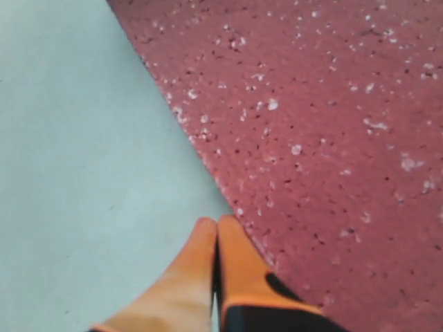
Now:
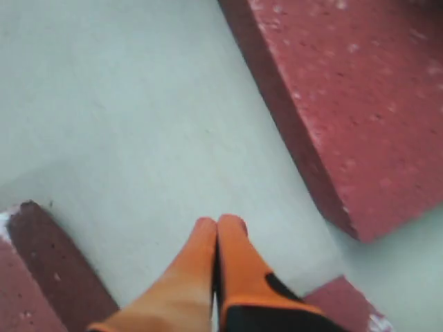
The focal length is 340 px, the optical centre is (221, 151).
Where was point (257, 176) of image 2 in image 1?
out of view
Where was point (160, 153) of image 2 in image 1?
out of view
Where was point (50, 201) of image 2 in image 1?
out of view
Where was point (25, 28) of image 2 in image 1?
[130, 202]
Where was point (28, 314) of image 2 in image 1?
out of view
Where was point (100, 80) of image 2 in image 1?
hidden
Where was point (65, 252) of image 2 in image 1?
out of view
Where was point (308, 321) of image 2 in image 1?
on the gripper
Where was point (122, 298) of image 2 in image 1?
out of view
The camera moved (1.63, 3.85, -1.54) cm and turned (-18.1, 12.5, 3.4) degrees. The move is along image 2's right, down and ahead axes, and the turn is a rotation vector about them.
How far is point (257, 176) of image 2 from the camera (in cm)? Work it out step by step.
Match in image 1: out of view, so can't triangulate
Depth by eye ≈ 18.6 cm
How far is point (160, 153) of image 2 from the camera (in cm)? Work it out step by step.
Match in image 1: out of view, so can't triangulate
Depth by eye ≈ 18.1 cm
